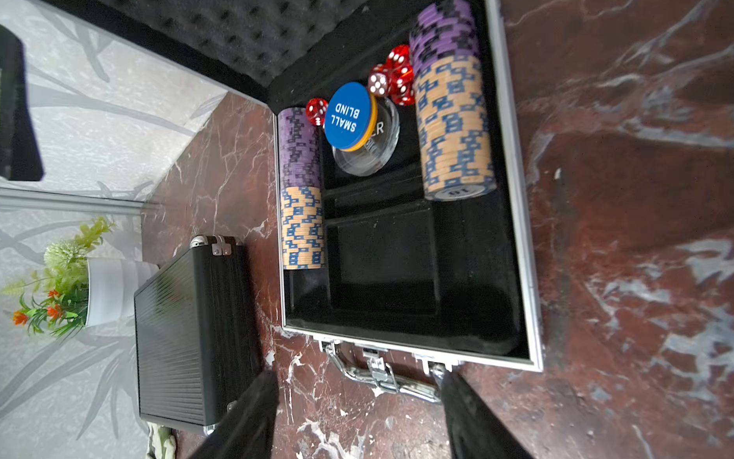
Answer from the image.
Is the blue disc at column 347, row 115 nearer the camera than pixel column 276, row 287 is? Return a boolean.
True

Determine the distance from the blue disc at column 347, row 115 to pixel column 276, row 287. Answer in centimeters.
20.2 cm.

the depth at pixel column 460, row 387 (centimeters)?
8.3 cm.

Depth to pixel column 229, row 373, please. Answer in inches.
11.2 in.

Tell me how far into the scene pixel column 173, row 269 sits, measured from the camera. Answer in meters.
0.341 m.

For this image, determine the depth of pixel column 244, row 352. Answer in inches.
11.9 in.

